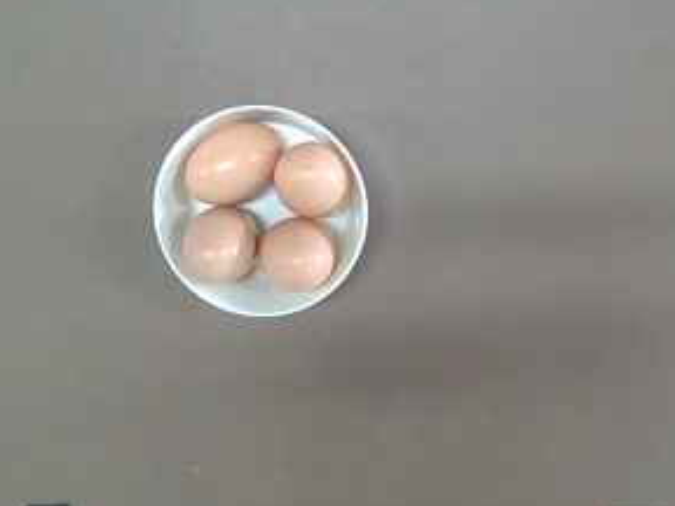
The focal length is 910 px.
If a curtain were drawn across the photo starting from the left edge, would the topmost egg located at (230,165) be hidden before the centre is? Return JSON. -> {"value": "yes"}
When packing a bag, which of the bowl located at (256,293) or the topmost egg located at (230,165) is the less bulky item to fit in? Return JSON. -> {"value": "the topmost egg"}
